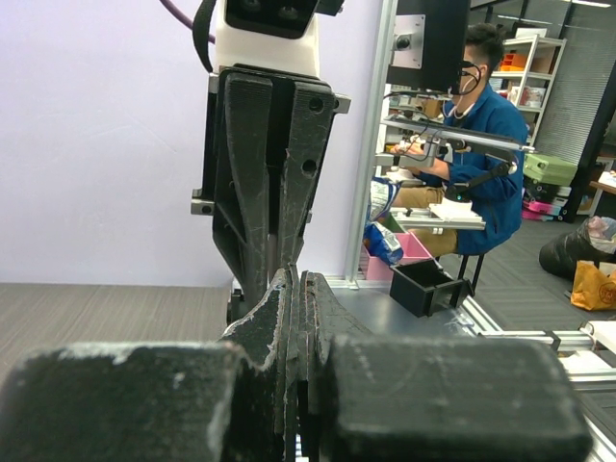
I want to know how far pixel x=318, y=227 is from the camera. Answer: approximately 0.93 metres
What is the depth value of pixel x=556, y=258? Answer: approximately 3.00 metres
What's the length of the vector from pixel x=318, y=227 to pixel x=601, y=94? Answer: approximately 4.65 metres
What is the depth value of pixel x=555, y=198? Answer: approximately 4.28 metres
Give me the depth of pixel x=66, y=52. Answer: approximately 0.71 metres
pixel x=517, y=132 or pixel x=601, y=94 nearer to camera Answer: pixel x=517, y=132
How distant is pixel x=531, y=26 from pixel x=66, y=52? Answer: approximately 5.50 metres
